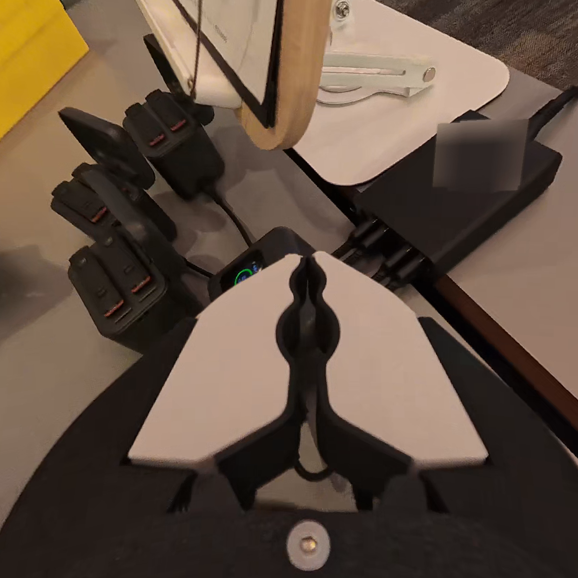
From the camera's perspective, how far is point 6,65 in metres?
0.441

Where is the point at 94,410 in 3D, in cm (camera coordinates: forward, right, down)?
(7.5, -3.7, 2.3)

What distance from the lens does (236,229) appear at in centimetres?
28.8

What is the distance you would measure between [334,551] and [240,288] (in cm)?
7.1

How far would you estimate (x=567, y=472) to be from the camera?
0.060 meters

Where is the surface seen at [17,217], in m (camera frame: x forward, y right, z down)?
(0.382, -0.265, -0.071)

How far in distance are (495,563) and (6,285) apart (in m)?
0.399

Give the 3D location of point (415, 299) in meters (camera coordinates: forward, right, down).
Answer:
(0.218, 0.076, 0.006)

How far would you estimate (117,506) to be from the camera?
59mm

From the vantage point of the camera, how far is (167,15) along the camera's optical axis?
9.51 inches

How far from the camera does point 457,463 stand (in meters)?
0.062

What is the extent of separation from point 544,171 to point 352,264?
12.1 centimetres

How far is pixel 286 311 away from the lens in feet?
0.322

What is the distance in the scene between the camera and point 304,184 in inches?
11.31

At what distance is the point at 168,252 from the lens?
202 mm
